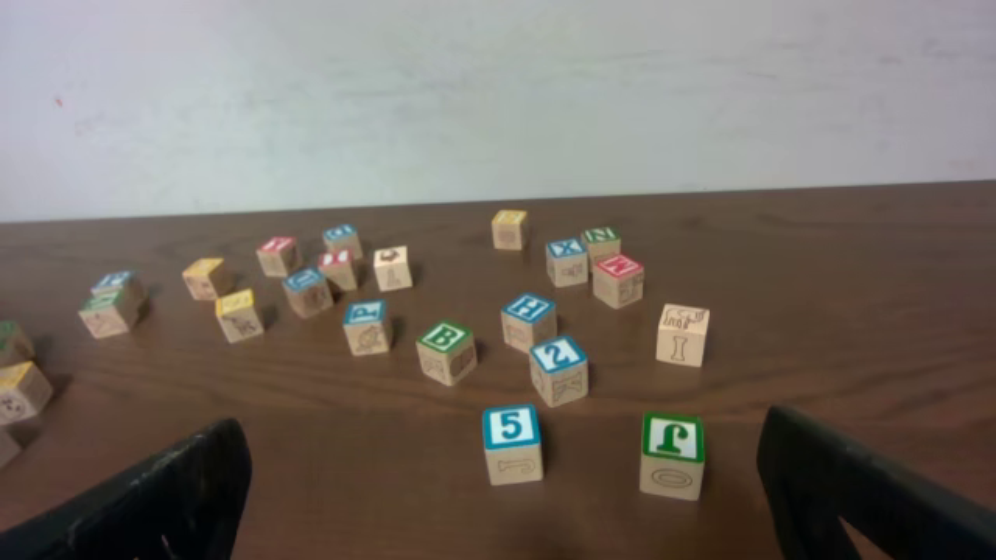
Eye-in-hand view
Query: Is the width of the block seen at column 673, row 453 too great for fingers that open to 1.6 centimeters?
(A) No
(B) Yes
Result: B
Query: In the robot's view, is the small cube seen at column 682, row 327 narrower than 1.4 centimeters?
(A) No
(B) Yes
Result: A
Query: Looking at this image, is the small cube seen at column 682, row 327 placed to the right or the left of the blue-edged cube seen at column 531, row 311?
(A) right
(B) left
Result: A
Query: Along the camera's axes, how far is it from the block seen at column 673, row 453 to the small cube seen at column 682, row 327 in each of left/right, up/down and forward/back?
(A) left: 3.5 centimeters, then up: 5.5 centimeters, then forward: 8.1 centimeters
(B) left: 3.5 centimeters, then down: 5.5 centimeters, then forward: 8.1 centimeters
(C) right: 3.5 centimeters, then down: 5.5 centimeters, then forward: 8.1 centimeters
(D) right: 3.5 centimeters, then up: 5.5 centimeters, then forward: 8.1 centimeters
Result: D
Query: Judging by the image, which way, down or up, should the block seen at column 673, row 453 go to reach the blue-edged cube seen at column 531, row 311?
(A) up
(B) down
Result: A
